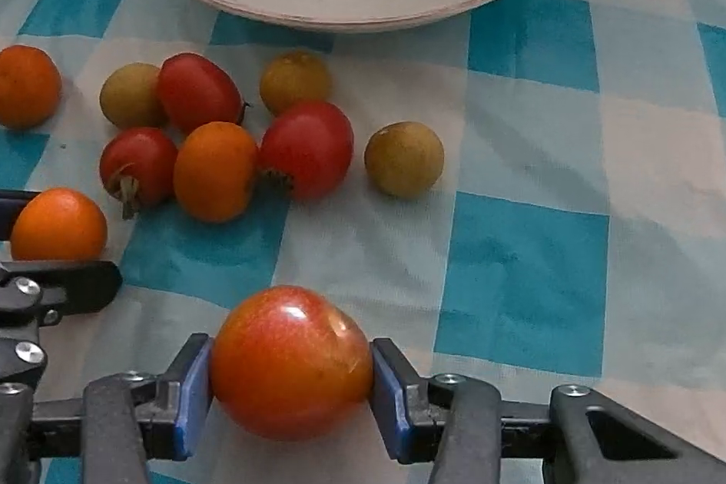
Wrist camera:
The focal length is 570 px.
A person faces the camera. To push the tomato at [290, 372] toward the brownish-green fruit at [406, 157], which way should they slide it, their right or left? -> Left
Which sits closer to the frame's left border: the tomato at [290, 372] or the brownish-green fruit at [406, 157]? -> The tomato
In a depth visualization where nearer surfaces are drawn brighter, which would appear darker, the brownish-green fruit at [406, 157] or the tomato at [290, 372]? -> The brownish-green fruit
